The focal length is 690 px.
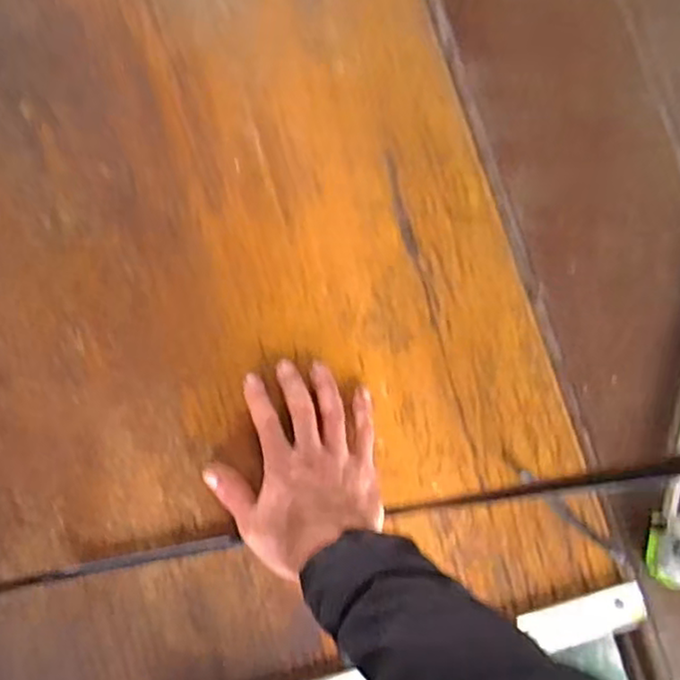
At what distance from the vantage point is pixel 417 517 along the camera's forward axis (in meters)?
0.621

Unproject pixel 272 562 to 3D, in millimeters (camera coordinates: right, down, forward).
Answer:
(-58, 189, 555)

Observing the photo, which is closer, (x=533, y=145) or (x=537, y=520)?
(x=537, y=520)

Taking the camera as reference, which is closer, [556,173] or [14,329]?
[14,329]

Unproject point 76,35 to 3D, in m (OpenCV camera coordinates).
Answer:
(-0.260, -0.292, 0.677)

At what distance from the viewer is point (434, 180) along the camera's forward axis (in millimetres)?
717

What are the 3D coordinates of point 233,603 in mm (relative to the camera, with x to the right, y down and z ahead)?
(-95, 235, 575)

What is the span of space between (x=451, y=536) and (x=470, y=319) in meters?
0.205

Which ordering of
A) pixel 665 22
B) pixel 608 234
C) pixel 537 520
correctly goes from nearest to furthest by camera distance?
pixel 537 520 < pixel 608 234 < pixel 665 22

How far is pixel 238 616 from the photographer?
0.572 m

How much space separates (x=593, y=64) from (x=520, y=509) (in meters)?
0.454

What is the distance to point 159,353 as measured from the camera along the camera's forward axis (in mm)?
616

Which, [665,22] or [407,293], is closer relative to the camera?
[407,293]

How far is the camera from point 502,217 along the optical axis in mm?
720

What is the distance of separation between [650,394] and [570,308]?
0.108 m

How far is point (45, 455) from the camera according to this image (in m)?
0.574

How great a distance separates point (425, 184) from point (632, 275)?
0.212 meters

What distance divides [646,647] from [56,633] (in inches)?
20.93

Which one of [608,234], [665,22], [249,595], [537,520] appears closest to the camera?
[249,595]

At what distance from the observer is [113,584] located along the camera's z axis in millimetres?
557

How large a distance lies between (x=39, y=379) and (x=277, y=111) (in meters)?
0.345

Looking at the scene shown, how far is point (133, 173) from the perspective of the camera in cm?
65.3

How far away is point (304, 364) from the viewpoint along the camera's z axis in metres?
0.641
